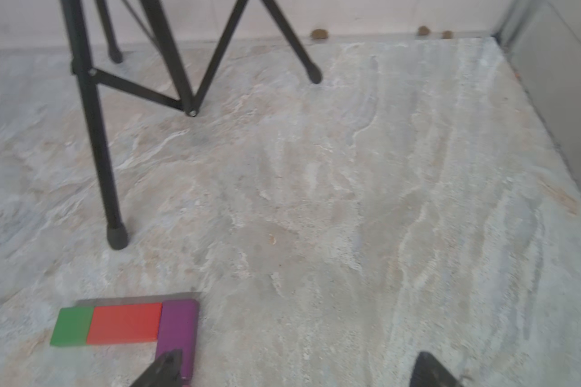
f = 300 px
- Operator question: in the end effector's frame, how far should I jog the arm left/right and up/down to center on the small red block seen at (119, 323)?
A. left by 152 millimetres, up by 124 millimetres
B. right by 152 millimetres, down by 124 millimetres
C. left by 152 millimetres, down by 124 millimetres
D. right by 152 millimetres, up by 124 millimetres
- C.
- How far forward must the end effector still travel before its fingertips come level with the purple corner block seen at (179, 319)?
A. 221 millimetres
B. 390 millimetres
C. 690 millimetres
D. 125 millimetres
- D.
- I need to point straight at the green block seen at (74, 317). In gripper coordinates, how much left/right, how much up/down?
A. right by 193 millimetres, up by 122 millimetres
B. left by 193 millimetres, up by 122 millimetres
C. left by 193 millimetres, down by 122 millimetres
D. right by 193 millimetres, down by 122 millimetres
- C.
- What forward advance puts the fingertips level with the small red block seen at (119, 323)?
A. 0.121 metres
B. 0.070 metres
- A.
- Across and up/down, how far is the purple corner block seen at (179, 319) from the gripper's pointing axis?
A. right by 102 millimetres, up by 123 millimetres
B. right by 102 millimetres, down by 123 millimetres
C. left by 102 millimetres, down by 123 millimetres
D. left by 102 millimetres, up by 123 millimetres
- C.
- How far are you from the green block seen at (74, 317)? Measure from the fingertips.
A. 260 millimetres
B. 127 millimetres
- A.
